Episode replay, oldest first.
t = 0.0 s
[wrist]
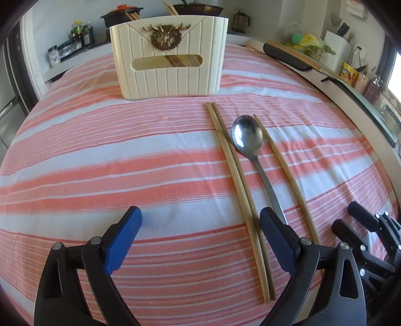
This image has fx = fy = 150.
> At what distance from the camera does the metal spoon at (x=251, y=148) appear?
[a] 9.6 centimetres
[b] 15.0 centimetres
[b]
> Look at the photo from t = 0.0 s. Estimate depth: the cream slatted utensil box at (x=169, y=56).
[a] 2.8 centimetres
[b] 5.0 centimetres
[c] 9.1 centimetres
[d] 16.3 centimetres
[d]
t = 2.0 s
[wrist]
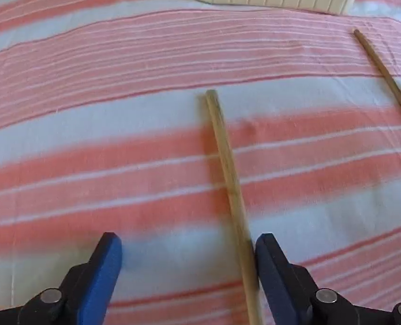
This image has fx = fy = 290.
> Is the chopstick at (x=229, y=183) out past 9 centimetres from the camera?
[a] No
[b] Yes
[b]
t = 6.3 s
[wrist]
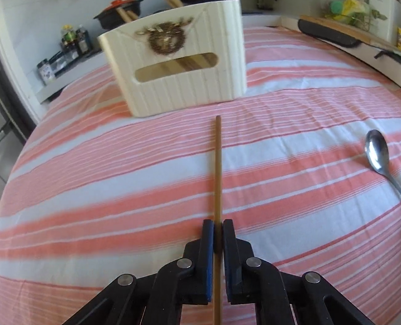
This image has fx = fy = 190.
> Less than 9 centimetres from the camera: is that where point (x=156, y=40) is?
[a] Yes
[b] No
[b]
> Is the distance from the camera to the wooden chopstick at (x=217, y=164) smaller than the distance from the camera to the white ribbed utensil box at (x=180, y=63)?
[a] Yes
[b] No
[a]
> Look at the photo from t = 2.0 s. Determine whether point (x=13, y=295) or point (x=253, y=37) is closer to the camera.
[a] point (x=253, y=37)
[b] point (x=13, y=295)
[b]
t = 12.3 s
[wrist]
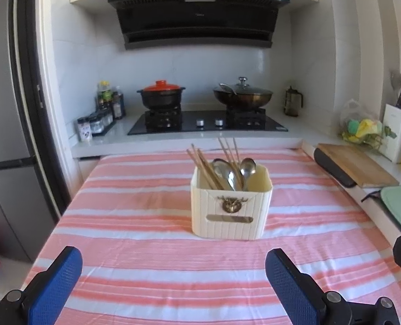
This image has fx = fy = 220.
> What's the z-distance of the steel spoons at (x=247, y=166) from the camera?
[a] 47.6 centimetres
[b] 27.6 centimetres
[a]
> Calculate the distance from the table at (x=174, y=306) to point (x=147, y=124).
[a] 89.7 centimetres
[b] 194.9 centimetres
[a]
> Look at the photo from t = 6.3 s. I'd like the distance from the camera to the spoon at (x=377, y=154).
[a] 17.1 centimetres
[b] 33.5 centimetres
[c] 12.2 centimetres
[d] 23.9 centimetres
[c]
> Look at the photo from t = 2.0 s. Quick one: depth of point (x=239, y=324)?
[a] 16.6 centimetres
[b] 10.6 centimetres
[b]
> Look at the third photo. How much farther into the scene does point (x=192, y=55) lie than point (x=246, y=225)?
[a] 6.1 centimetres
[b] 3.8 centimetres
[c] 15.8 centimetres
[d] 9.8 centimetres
[a]
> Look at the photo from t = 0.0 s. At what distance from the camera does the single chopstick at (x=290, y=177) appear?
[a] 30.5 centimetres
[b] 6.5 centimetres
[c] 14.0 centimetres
[c]
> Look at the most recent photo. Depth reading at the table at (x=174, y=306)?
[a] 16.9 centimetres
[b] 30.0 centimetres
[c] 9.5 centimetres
[b]
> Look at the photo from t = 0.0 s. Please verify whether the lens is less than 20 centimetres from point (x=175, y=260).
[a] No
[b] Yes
[b]
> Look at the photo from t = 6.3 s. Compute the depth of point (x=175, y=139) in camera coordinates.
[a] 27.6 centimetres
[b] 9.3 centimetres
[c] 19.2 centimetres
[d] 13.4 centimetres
[c]
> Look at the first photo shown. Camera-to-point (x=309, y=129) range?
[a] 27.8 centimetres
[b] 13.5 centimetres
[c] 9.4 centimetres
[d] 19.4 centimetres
[d]
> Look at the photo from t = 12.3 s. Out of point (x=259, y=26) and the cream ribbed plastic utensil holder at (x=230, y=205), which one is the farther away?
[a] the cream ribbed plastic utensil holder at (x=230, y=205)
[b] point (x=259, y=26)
[b]
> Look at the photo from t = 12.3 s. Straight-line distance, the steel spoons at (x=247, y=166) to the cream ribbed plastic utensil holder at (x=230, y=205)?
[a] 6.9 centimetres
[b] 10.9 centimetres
[b]
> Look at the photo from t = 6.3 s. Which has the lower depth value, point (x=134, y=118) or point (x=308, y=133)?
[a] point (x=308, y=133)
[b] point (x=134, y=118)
[a]
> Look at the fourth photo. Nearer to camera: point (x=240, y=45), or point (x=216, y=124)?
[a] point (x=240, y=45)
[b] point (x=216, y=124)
[b]
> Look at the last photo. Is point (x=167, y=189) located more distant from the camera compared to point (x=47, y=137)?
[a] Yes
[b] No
[b]
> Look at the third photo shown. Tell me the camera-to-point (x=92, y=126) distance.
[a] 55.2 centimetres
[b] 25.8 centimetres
[b]
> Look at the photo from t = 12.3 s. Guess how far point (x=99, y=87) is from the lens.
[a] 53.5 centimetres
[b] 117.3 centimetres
[b]
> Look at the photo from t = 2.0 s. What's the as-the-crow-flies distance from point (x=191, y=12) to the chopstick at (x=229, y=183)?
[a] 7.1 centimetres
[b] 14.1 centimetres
[b]
